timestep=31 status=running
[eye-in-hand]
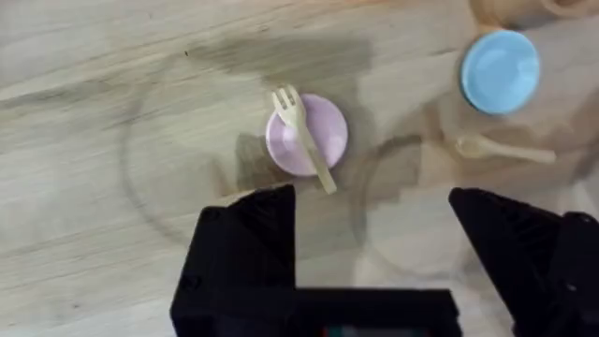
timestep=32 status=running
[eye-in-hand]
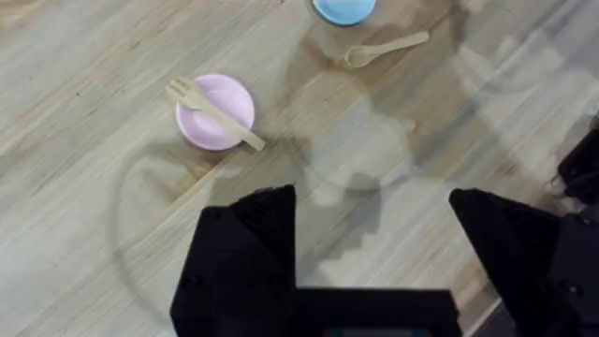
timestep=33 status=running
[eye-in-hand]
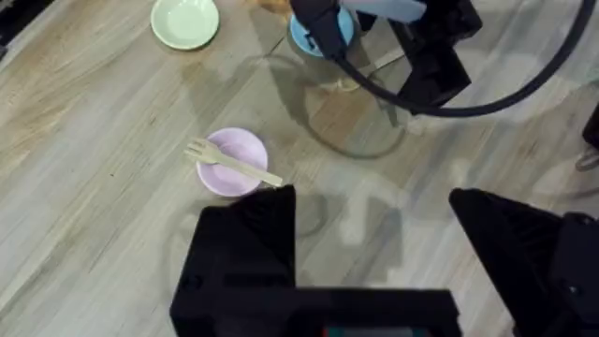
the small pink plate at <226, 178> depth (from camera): 15 in
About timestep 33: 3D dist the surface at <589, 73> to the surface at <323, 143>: 15 in
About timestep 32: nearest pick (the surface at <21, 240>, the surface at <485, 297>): the surface at <21, 240>
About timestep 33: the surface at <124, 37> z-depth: 16 in
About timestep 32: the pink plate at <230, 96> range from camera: 14 in
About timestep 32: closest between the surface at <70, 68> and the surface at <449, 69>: the surface at <70, 68>
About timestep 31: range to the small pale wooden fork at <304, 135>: 13 in
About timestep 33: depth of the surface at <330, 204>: 16 in
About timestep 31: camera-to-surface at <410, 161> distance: 14 in
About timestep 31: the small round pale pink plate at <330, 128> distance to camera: 13 in
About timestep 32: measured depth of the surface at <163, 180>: 14 in
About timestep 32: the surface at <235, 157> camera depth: 14 in
